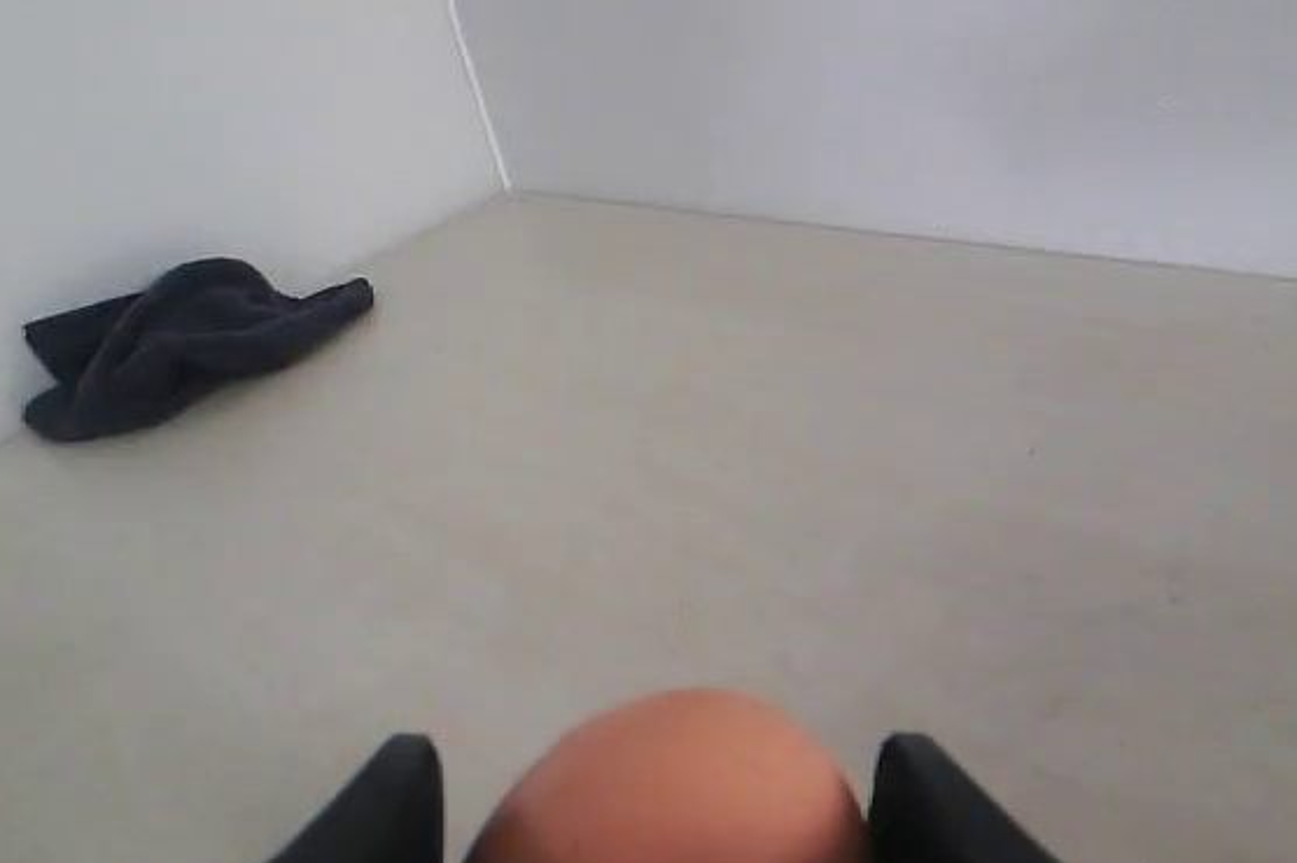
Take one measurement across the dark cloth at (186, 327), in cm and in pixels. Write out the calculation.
Actual size ≈ 7.9 cm
Edge pixels: (166, 273), (212, 392)
Size in pixels = √((212 − 166)² + (392 − 273)²) = 128 px
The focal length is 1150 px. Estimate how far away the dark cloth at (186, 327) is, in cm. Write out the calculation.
Depth = focal length × actual size / size in pixels = 1150 × 7.9 / 128 = 71.0 cm
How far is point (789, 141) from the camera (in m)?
0.645
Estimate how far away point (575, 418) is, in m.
0.556
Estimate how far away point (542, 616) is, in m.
0.424
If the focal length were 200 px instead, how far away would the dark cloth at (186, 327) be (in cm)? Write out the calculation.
Depth = focal length × actual size / size in pixels = 200 × 7.9 / 128 = 12.3 cm
